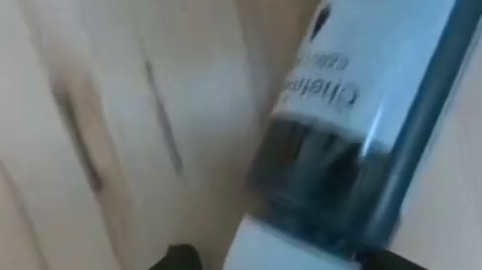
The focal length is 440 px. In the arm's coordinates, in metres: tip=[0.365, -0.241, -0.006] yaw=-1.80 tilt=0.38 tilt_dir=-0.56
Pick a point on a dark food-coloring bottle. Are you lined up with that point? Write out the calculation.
Dark food-coloring bottle: pixel (400, 12)
Where the gripper would land: (280, 259)
Error right in the image ≈ 0.017 m
Error up in the image ≈ 0.052 m
Image right, in the arm's axes = (cos(yaw), sin(yaw)) = (cos(-1.80), sin(-1.80)) = (-0.227, -0.974)
Image up, in the arm's axes = (-sin(yaw), cos(yaw)) = (0.974, -0.227)
Move = error right × image right + error up × image up = 0.017 × (-0.227, -0.974) + 0.052 × (0.974, -0.227) = (0.047, -0.028) m
New position = tip + move = (0.365, -0.241) + (0.047, -0.028) = (0.412, -0.269) m
Distance to move = √(0.047² + (-0.028)²) = 0.055 m
Lined up (within 0.02 m)? 0.055 ≥ 0.02, so no
